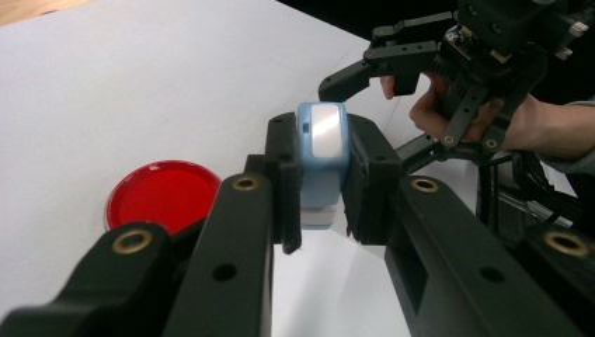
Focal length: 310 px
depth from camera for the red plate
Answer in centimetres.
21.1
